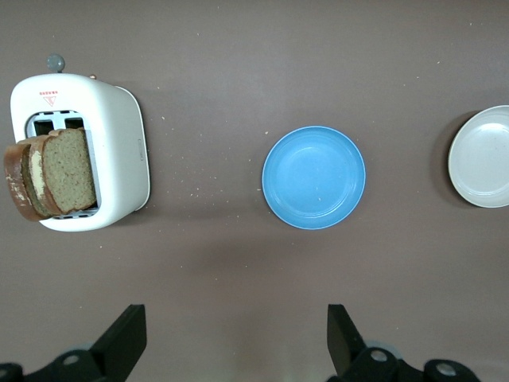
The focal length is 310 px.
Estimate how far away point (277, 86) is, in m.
0.575
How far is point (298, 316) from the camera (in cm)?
66.4
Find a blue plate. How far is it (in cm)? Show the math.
Pixel: (313, 177)
Edge pixels: (262, 177), (365, 177)
Span in pixels = 365 − 262 = 103 px
True span ≈ 19.9 cm
Depth = focal length × true span / span in pixels = 310 × 19.9 / 103 = 59.9 cm
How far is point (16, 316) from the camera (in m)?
0.639
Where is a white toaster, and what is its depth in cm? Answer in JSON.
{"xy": [119, 150], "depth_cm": 45.8}
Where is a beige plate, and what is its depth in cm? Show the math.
Pixel: (483, 157)
Edge pixels: (478, 113), (478, 206)
Span in pixels = 206 − 113 = 93 px
True span ≈ 18.2 cm
Depth = focal length × true span / span in pixels = 310 × 18.2 / 93 = 60.7 cm
